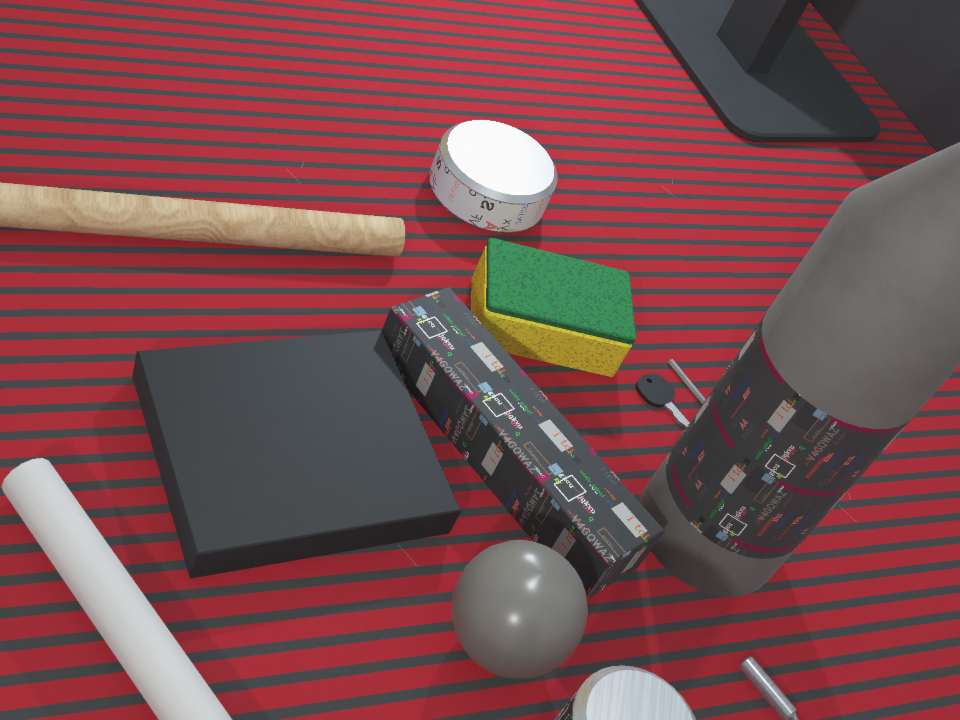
The nearer to the camera, of the can at (x=492, y=176) and the point at (x=754, y=343), is the point at (x=754, y=343).
Measured from the camera, the key at (x=659, y=395) is 0.790 meters away.
The depth of the ball at (x=519, y=609) is 0.579 meters.
From the ball at (x=519, y=609) to the can at (x=492, y=176) it is 0.349 meters.
For the box at (x=289, y=450) versus the point at (x=937, y=481), the deeper object is the point at (x=937, y=481).
The camera sees the point at (x=343, y=16) at a depth of 0.968 meters.
Seen from the camera, the point at (x=889, y=523) lies at a depth of 0.784 meters.
